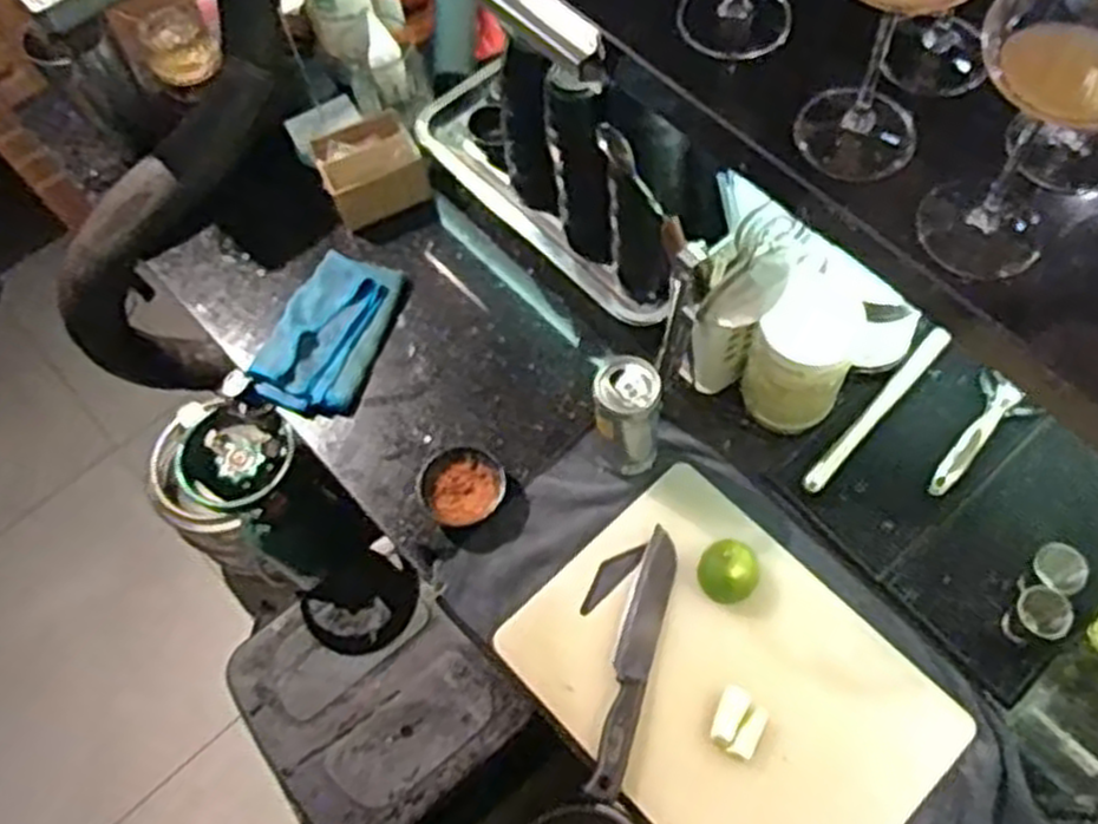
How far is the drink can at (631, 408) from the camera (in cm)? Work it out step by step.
Edges: (627, 356), (627, 476)
Physical size ~ 10.8 cm
Size in the image = 476 - 356 = 120 px
Focal length ~ 910 px
Distance from the camera = focal length * physical size / size in the image = 910 * 10.8 / 120 = 81.9 cm
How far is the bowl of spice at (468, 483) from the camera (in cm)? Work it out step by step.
Edges: (417, 488), (507, 488)
Physical size ~ 8.6 cm
Size in the image = 507 - 417 = 90 px
Distance from the camera = focal length * physical size / size in the image = 910 * 8.6 / 90 = 87.0 cm
